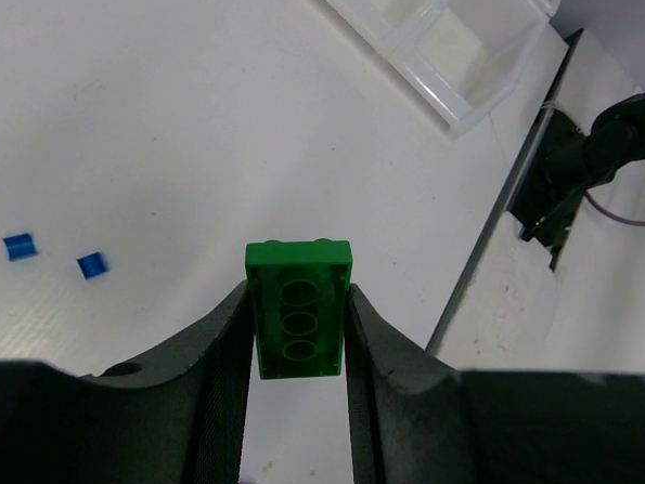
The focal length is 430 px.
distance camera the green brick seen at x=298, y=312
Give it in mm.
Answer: 135
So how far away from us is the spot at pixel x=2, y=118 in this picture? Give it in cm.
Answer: 30.3
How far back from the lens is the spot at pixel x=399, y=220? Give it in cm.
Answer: 44.4
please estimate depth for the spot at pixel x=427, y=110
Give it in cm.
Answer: 49.0
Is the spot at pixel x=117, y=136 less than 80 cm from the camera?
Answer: Yep.
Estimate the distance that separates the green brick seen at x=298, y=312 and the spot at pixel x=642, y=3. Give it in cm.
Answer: 75.5
